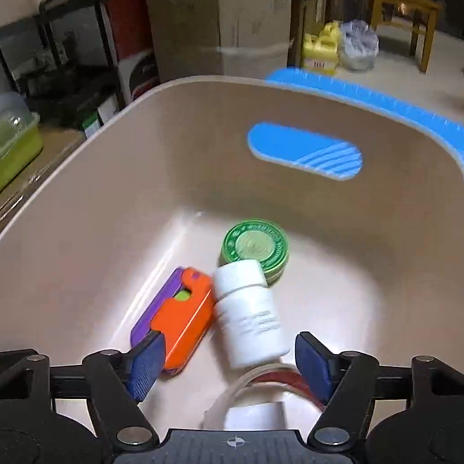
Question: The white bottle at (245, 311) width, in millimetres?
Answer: The white bottle at (245, 311) is approximately 35 mm in width.

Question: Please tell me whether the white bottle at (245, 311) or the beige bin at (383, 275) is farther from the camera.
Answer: Given the white bottle at (245, 311) and the beige bin at (383, 275), the farther one from the lens is the beige bin.

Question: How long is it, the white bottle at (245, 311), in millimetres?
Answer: Along its longest axis, the white bottle at (245, 311) measures 62 mm.

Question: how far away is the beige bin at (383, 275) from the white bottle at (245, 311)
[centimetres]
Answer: The 3D distance between the white bottle at (245, 311) and the beige bin at (383, 275) comes to 11.5 cm.

